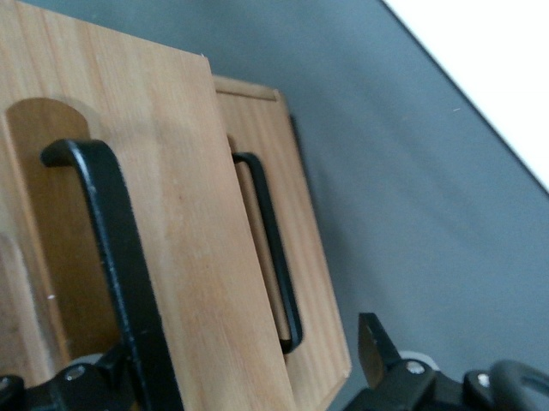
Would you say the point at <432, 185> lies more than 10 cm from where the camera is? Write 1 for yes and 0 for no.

1

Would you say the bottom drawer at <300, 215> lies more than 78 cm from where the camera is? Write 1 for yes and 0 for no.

0

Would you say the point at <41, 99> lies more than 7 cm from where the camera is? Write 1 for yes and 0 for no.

1

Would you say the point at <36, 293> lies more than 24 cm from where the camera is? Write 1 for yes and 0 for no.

0

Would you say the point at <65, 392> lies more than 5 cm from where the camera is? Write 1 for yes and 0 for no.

1

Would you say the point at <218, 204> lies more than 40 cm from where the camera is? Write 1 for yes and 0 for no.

0

